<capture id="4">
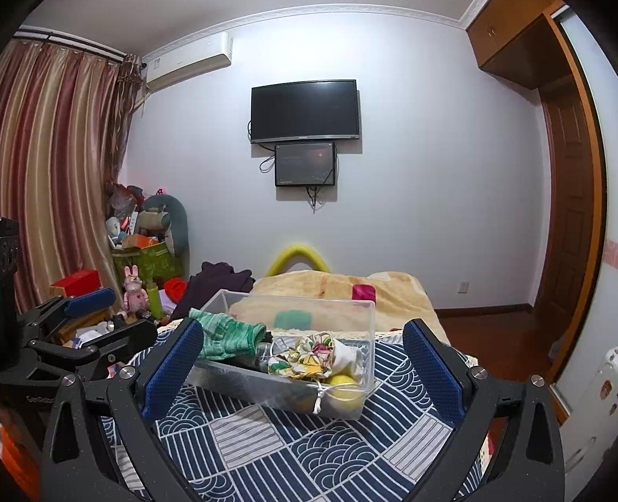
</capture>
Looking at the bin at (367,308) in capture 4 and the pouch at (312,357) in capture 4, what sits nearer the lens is the pouch.
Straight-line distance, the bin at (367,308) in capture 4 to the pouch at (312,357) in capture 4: 13.4 centimetres.
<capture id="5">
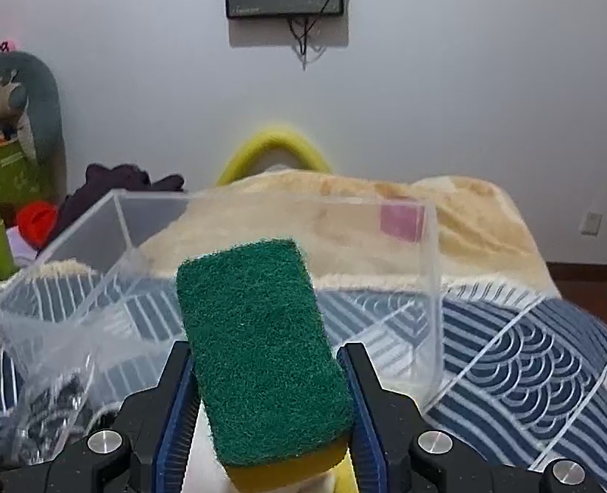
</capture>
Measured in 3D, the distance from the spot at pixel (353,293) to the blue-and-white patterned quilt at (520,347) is 13.1 centimetres.
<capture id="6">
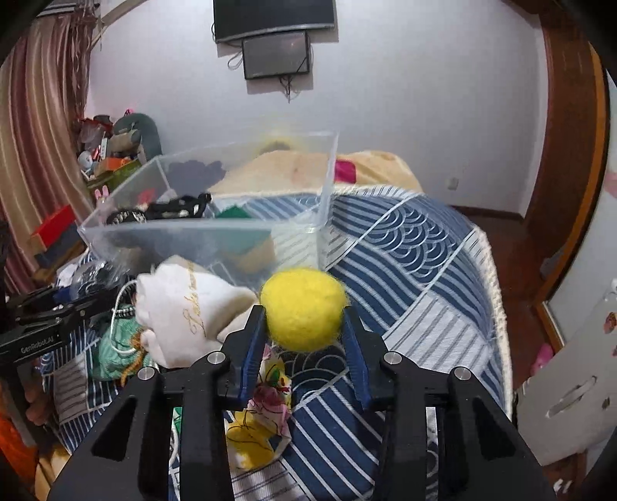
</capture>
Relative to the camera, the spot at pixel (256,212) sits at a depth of 26.2 centimetres.
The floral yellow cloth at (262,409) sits 10.8 centimetres from the camera.
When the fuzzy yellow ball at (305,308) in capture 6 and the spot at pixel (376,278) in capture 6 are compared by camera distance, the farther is the spot at pixel (376,278) in capture 6.
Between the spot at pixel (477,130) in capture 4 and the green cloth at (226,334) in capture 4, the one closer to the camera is the green cloth at (226,334) in capture 4.
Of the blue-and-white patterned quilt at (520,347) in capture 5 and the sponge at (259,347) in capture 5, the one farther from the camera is the blue-and-white patterned quilt.
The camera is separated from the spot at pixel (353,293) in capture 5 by 33.8 centimetres.
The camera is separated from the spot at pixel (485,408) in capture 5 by 23.2 centimetres.
